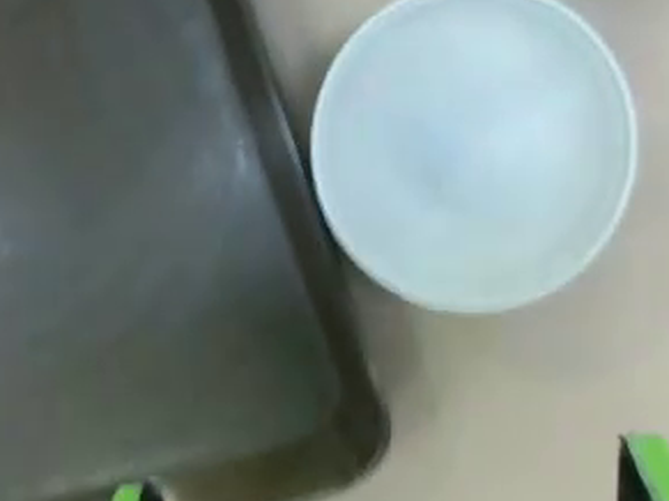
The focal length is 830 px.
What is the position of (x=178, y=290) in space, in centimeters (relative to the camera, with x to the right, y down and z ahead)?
(-6.1, 1.6, 32.4)

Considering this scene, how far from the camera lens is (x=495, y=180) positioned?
309 millimetres

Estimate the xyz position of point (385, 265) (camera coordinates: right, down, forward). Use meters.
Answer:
(0.018, 0.005, 0.297)

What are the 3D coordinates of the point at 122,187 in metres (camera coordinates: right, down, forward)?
(-0.082, -0.024, 0.316)

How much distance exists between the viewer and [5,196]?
313 millimetres

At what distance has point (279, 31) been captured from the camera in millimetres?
315

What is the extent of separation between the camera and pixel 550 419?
34.4cm

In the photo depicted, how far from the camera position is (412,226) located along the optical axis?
12.06 inches

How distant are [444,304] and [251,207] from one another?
0.276 feet

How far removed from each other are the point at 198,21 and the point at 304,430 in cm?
17.0

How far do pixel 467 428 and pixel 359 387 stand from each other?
0.055 metres

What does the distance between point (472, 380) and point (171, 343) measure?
0.124 meters

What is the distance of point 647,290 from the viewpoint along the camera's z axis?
32.6cm

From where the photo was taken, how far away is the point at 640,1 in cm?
30.0

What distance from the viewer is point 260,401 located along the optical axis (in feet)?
1.101

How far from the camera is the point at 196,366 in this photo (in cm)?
33.0

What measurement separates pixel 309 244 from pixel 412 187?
0.145 feet

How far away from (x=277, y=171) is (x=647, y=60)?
0.494 ft
